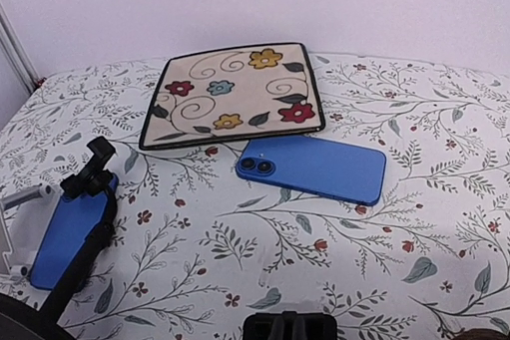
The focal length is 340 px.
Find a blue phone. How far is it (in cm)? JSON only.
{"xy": [343, 171], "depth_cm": 32.1}
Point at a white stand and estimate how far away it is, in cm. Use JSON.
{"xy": [11, 248], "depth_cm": 27.6}
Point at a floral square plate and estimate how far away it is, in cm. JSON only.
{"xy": [240, 92], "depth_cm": 42.0}
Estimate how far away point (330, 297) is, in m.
0.256
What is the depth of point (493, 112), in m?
0.357
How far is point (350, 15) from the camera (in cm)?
41.7
